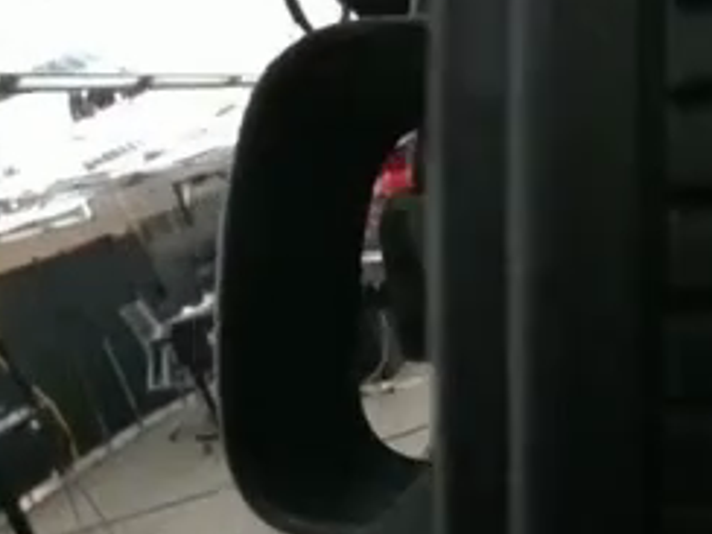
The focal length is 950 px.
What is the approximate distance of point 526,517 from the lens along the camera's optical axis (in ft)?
0.196

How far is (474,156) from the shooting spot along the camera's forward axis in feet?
0.200

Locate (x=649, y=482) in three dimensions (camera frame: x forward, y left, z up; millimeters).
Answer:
(58, -19, -14)

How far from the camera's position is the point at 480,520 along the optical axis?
0.205ft

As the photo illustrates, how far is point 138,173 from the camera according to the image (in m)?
5.375

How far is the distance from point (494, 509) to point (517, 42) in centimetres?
3.0

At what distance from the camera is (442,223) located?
0.063 metres

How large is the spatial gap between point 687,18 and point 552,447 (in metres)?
0.028

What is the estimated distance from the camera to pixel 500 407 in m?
0.061

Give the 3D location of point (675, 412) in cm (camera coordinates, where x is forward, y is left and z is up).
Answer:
(5.7, -2.0, -0.9)

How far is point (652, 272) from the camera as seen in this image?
56mm

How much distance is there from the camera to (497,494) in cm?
6.1

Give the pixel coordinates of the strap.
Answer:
[304, 229]

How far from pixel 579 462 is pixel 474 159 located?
21 millimetres
